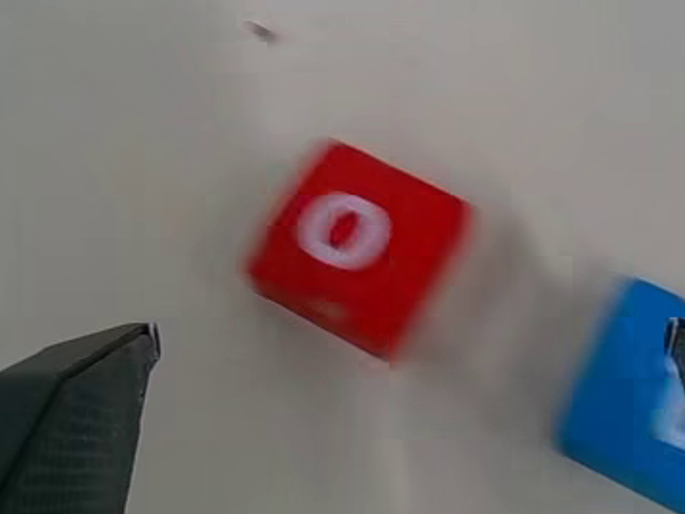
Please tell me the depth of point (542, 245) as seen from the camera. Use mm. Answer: About 147mm.
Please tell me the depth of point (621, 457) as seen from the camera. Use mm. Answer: About 120mm.
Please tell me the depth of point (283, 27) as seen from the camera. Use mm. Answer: About 186mm.
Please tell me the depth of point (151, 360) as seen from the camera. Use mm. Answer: About 104mm.
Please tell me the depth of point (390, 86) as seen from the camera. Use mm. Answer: About 171mm.
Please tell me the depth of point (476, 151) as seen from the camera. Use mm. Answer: About 159mm.
